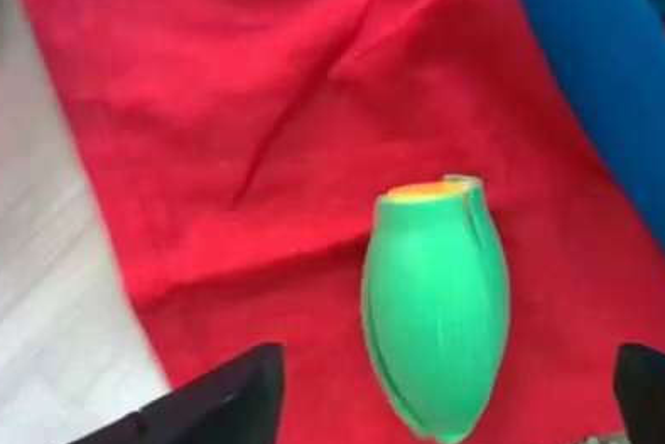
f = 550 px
[request] The red cloth @ (279, 92), left or right of the fingertips, and how much? Answer in cm.
[reply] Left by 5.5 centimetres
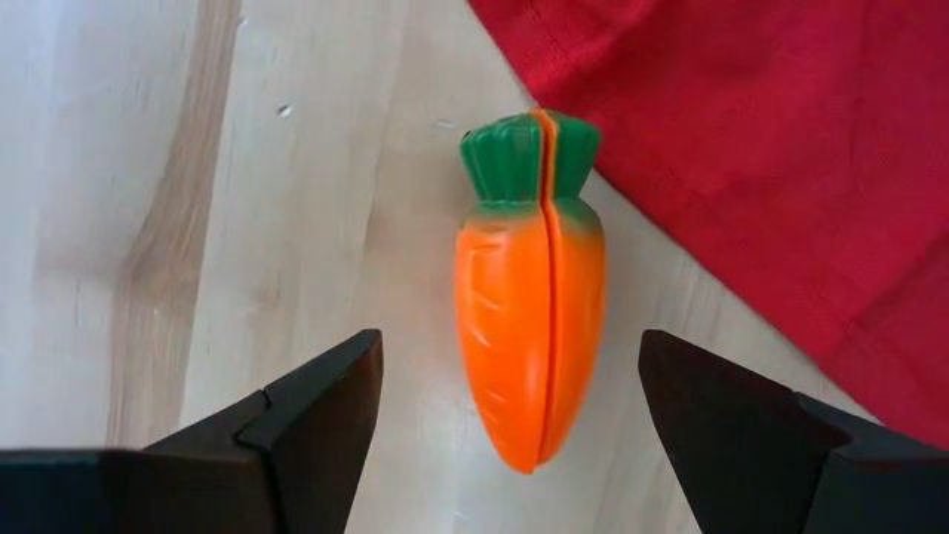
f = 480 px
[request] The red cloth @ (765, 104), left or right of the fingertips, and how much? Answer in cm.
[reply] Right by 7.4 centimetres
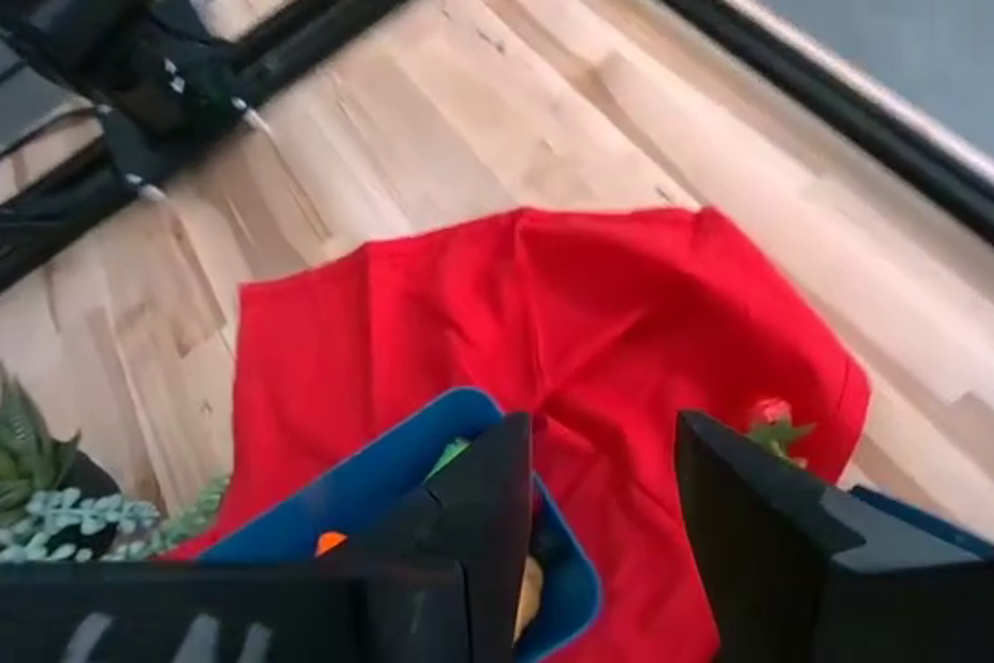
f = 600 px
[request] The blue tupperware @ (345, 500), left or right of the fingertips, and how much? Answer in cm.
[reply] Left by 12.3 centimetres
